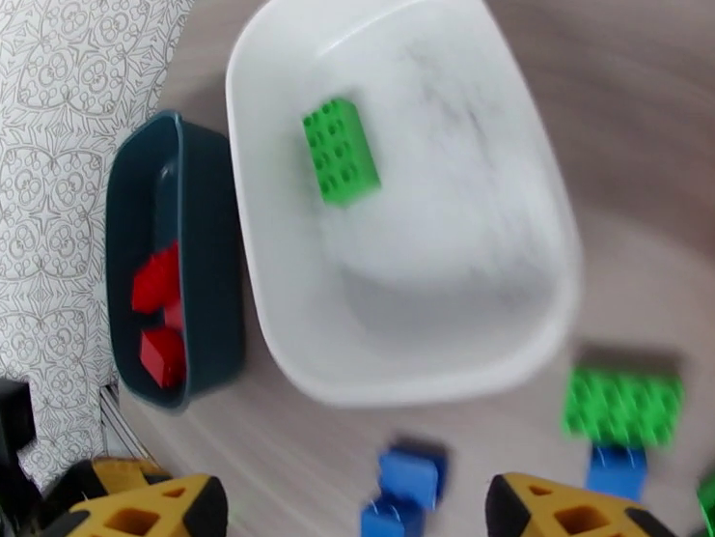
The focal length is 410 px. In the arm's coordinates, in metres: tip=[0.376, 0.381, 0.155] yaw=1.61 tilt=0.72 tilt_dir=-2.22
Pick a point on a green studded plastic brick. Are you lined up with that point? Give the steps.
Green studded plastic brick: at (340, 152)
Where the gripper would land if it went straight down: (513, 378)
Gap right in the picture ≈ -0.093 m
Gap up in the picture ≈ 0.128 m
Picture right, in the arm's axes = (cos(yaw), sin(yaw)) = (cos(1.61), sin(1.61)) = (-0.039, 0.999)
Picture up, in the arm's axes = (-sin(yaw), cos(yaw)) = (-0.999, -0.039)
Move = gap right × picture right + gap up × picture up = -0.093 × (-0.039, 0.999) + 0.128 × (-0.999, -0.039) = (-0.124, -0.098) m
Target = tip + move = (0.376, 0.381) + (-0.124, -0.098) = (0.252, 0.283) m
Distance to move = √((-0.124)² + (-0.098)²) = 0.158 m
Lined up (within 0.02 m)? 0.158 ≥ 0.02, so no
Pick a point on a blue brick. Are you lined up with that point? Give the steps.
Blue brick: at (391, 521)
Where the gripper would land if it went straight down: (513, 378)
Gap right in the picture ≈ -0.058 m
Gap up in the picture ≈ -0.091 m
Picture right, in the arm's axes = (cos(yaw), sin(yaw)) = (cos(1.61), sin(1.61)) = (-0.039, 0.999)
Picture up, in the arm's axes = (-sin(yaw), cos(yaw)) = (-0.999, -0.039)
Move = gap right × picture right + gap up × picture up = -0.058 × (-0.039, 0.999) + (-0.091) × (-0.999, -0.039) = (0.093, -0.054) m
Target = tip + move = (0.376, 0.381) + (0.093, -0.054) = (0.469, 0.327) m
Distance to move = √(0.093² + (-0.054)²) = 0.108 m
Lined up (within 0.02 m)? 0.108 ≥ 0.02, so no
